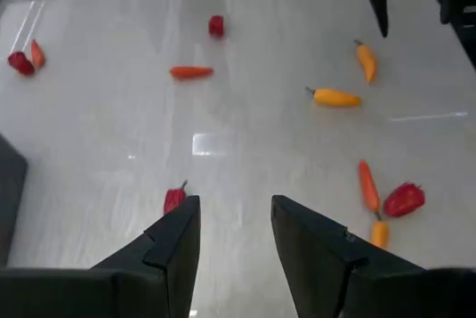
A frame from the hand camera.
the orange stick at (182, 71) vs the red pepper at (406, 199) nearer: The red pepper
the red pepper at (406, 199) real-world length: 4 cm
